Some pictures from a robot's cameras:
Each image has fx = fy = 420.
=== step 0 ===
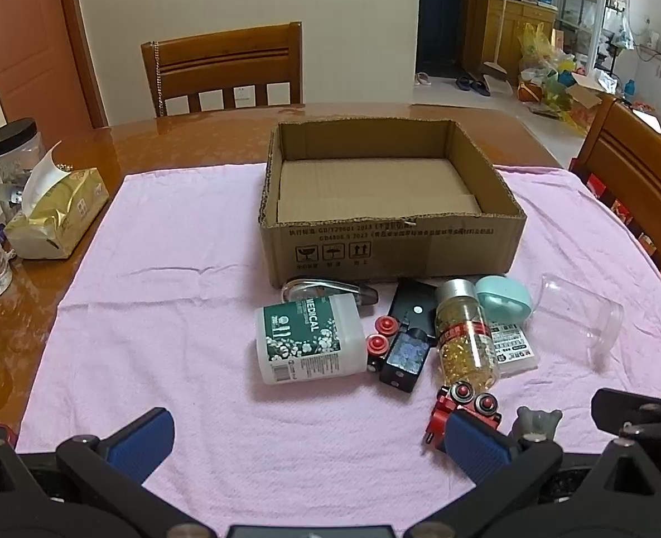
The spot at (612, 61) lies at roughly 322 cm from the camera.
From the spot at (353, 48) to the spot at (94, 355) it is 211 cm.
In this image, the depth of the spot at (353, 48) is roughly 200 cm.
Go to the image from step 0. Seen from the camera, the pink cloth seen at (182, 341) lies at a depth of 35 cm.
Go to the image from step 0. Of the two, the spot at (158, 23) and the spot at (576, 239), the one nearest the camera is the spot at (576, 239).
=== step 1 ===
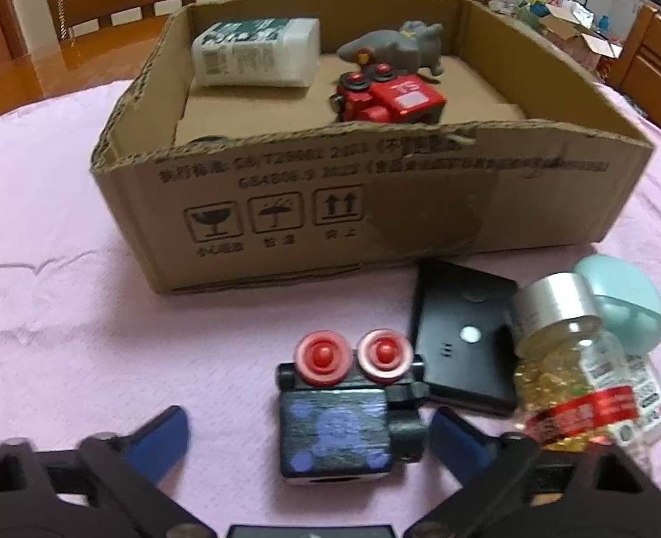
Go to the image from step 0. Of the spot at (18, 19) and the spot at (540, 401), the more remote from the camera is the spot at (18, 19).
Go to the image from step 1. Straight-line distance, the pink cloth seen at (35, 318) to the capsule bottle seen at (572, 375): 24 cm.
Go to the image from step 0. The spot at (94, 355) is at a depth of 34 cm.
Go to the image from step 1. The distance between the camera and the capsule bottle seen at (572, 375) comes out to 12 cm.
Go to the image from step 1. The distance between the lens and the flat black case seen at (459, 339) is 16 cm.
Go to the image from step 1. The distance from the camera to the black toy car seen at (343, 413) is 12 cm.
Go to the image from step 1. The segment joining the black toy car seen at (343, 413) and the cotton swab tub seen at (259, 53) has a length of 23 cm.
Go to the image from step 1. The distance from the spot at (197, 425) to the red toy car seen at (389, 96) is 19 cm.
